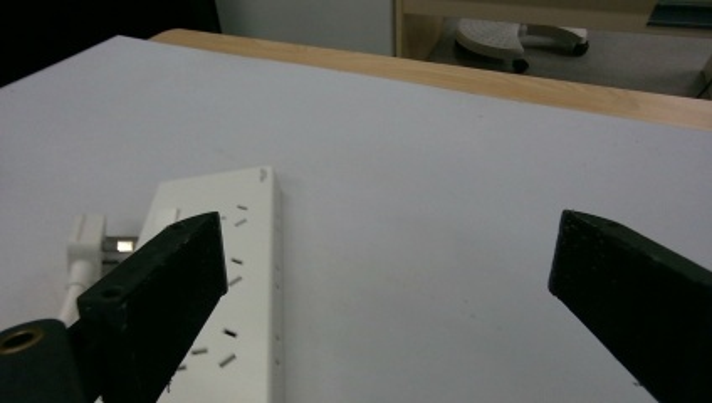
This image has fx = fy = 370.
point <697, 178> distance from viewpoint (cm) = 26.0
nearer the camera, point <358, 162> or the plug at pixel <98, 240> = plug at pixel <98, 240>
point <460, 158> observed depth (cm) = 29.6
range to point <261, 195> (cm) = 24.7
point <429, 155> compared to point <462, 207>, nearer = point <462, 207>
point <146, 269> z distance from camera (cm) = 6.8
Euclidean distance the plug at pixel <98, 240> to point <146, 269> (cm) = 19.3
